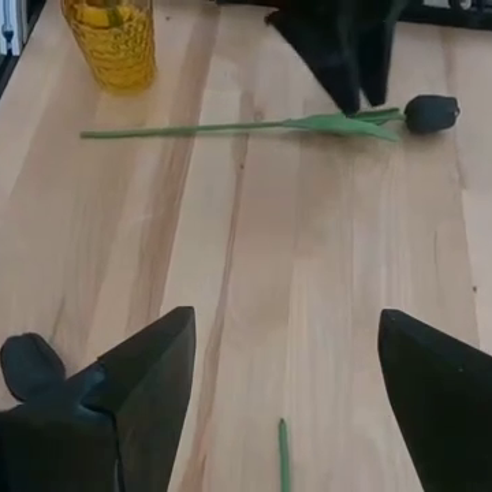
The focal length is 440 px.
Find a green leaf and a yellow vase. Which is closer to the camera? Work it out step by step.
Green leaf: pixel (327, 123), depth ≈ 38.9 cm
Yellow vase: pixel (112, 22), depth ≈ 35.2 cm
Compare the depths: 35.2 < 38.9
Answer: yellow vase
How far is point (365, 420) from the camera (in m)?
0.296
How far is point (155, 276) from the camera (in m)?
0.335
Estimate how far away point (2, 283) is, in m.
0.328
